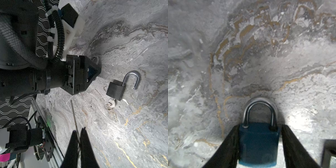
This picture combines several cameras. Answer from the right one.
Is the blue padlock located at <258, 142> inside 2.5cm of the manipulator's finger tips? Answer: yep
